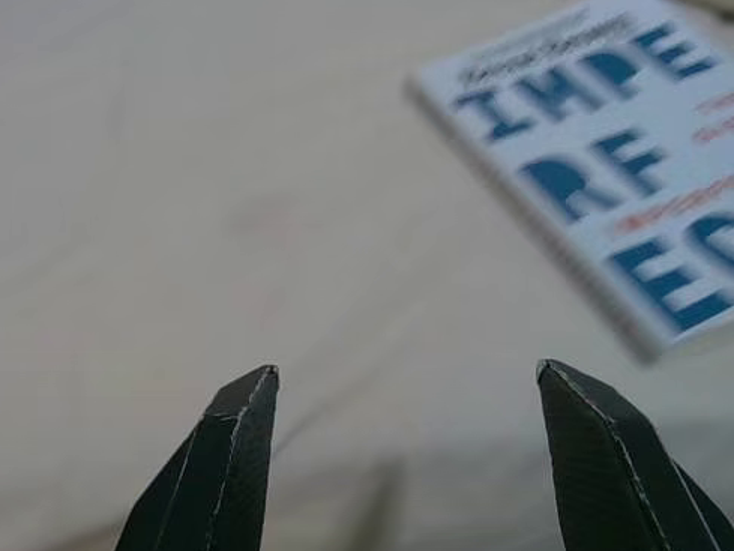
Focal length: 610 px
1. Give me the range from the camera to the book at (641,188). Measure in m.
Around 0.261m
2. Tell me how far it is between the surface at (461,188) and the book at (641,188). Measure in m.
Around 0.074m
3. I'd like to know which is nearer the camera: the surface at (661,35) or the surface at (191,277).
The surface at (191,277)
4. Between the surface at (434,344) and the surface at (370,170), which is nearer the lens?
The surface at (434,344)
5. How much distance lies between the surface at (332,523) and the surface at (370,170), point to point? Measure in m.
Around 0.149m
6. Estimate the real-world distance between the surface at (661,35) and the surface at (376,260). Measure in m.
Around 0.219m
